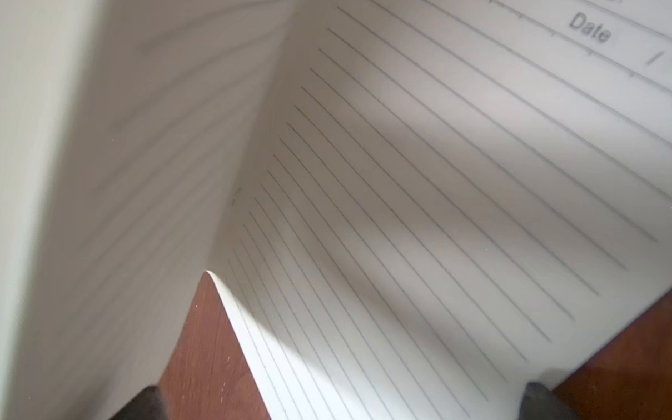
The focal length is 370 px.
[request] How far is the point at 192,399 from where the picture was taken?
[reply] ~21.8 cm
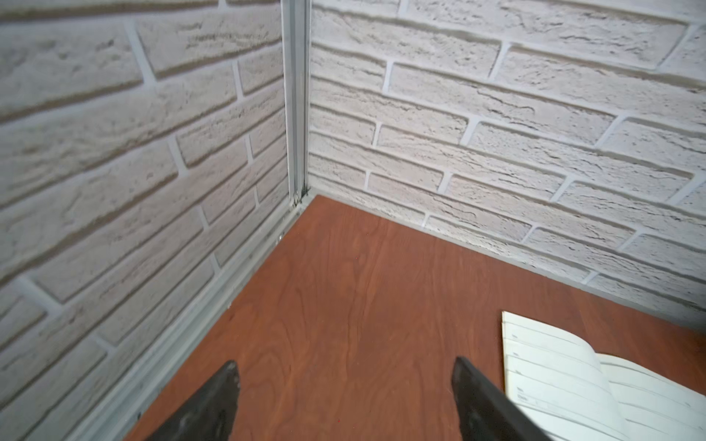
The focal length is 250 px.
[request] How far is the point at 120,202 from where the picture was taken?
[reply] ~22.1 cm
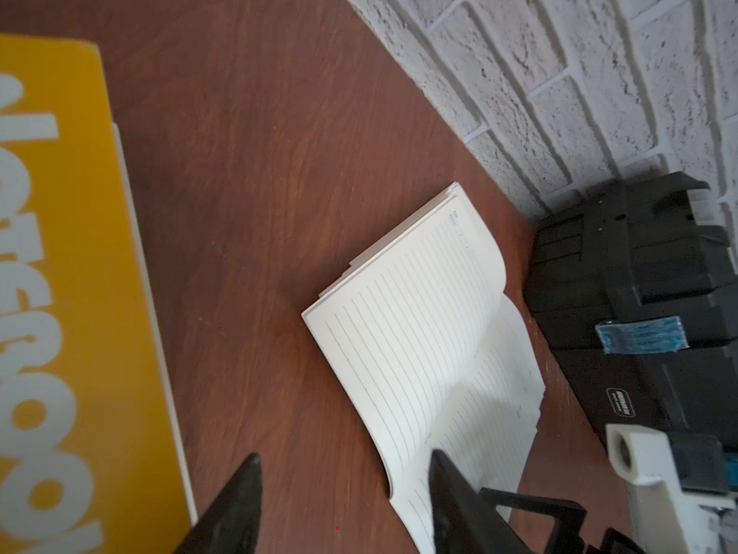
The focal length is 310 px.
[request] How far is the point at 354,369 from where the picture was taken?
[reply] ~19.9 cm
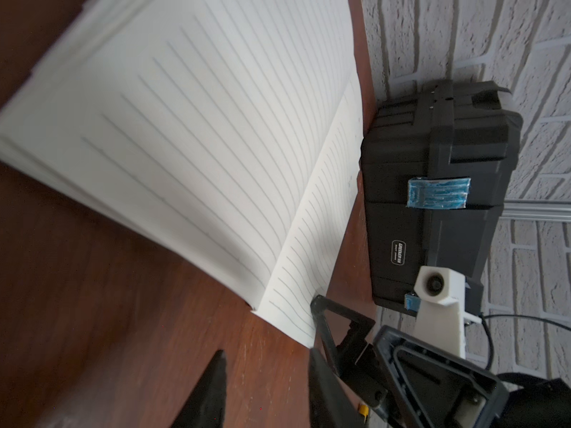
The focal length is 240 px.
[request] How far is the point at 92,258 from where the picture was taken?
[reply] ~7.7 cm
